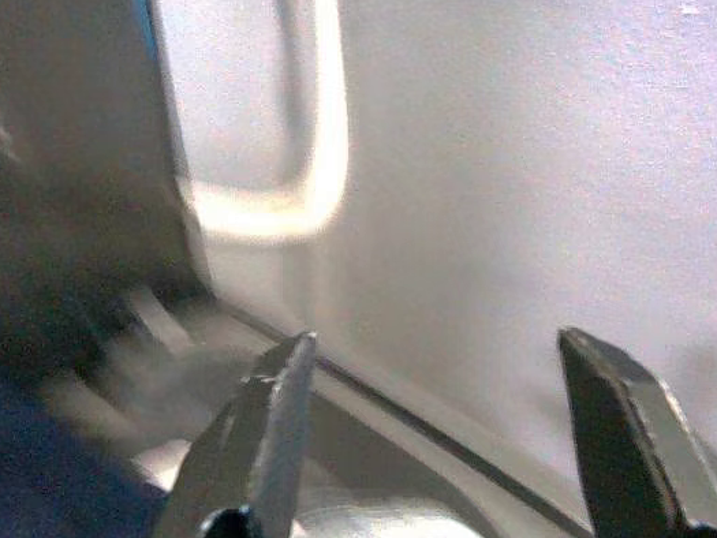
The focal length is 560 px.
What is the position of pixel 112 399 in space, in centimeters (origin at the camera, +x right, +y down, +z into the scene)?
(-10.9, 5.8, 24.4)

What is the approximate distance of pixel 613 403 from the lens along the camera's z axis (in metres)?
0.083

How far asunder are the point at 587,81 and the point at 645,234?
14.6 cm

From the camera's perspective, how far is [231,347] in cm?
26.9

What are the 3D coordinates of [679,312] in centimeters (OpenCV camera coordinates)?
(28.6, 3.9, 48.8)

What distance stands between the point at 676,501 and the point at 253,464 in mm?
53

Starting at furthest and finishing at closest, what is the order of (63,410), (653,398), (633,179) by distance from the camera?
(633,179) > (63,410) > (653,398)

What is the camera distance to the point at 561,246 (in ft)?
1.770

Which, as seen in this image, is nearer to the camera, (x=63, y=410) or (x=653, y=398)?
(x=653, y=398)

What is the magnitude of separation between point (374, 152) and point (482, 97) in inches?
5.70

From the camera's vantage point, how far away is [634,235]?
1.629 feet

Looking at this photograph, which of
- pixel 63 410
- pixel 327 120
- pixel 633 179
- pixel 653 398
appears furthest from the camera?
pixel 327 120

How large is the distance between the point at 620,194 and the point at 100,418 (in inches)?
17.82

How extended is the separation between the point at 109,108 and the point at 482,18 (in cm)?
39.1

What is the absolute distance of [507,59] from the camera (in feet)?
1.728

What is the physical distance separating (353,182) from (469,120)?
6.57 inches

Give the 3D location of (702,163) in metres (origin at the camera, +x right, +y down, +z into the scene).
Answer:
(0.285, -0.088, 0.453)

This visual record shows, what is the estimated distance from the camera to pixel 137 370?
0.252 m

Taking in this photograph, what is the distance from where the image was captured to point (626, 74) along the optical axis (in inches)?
18.54

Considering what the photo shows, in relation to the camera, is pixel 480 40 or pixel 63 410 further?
pixel 480 40

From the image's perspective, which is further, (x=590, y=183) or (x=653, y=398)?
(x=590, y=183)

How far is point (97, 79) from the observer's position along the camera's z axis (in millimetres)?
260

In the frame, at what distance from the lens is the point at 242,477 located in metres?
0.071
